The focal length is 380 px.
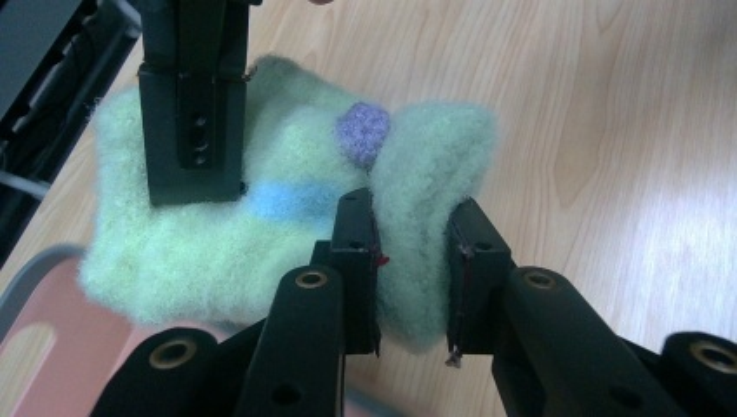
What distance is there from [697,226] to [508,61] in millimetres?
152

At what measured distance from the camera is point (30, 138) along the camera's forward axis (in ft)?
5.072

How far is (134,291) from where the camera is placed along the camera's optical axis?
0.105 meters

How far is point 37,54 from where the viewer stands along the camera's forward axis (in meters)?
1.336

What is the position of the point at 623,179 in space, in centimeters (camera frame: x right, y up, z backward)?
(14.5, 1.7, -21.4)

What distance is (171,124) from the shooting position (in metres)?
0.081

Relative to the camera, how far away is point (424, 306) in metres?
0.081

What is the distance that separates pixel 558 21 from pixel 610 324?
20.4 centimetres

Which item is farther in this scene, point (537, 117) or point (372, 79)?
point (372, 79)

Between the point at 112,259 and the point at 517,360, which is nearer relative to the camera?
the point at 517,360

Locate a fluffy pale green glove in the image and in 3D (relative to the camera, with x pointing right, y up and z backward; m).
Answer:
[287, 209], at (-0.020, 0.000, -0.093)

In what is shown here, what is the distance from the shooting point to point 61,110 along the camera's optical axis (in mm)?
1562

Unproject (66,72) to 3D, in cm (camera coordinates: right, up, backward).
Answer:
(-131.9, 59.9, -163.5)

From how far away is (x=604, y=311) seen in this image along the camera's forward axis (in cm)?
19.4

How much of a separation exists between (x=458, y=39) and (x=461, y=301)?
263 millimetres

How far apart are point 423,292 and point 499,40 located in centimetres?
25.3

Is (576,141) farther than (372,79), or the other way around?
(372,79)

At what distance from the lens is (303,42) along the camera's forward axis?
13.51 inches
